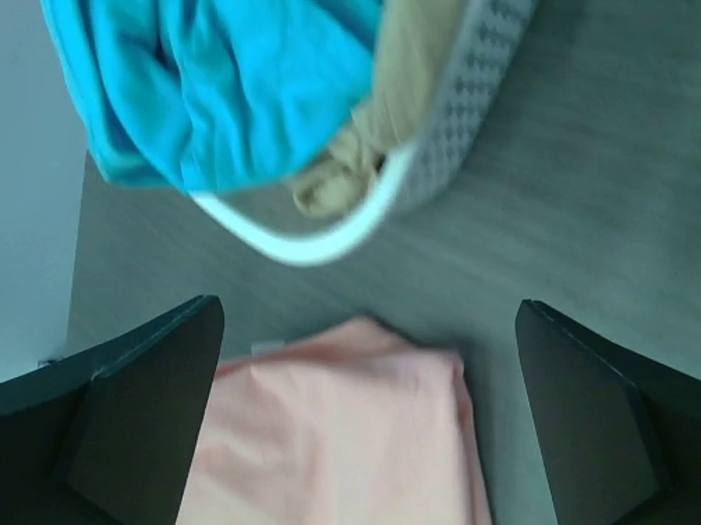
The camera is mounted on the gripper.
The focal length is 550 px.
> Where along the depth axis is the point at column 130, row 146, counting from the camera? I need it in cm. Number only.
22.7
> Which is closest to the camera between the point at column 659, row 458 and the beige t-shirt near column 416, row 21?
point at column 659, row 458
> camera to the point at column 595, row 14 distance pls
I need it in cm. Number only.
23.2
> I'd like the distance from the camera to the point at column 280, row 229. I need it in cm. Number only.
25.8
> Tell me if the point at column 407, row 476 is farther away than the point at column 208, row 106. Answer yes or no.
Yes.
